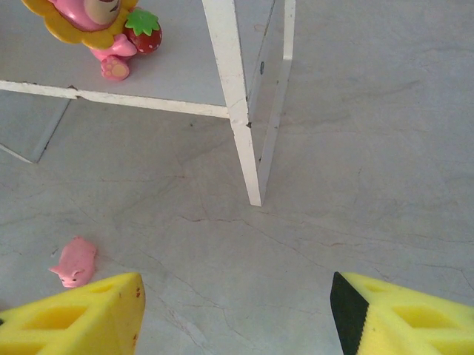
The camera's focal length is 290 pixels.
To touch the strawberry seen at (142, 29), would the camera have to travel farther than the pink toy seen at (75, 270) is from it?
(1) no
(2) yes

1

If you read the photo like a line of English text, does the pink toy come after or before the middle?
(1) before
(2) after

1

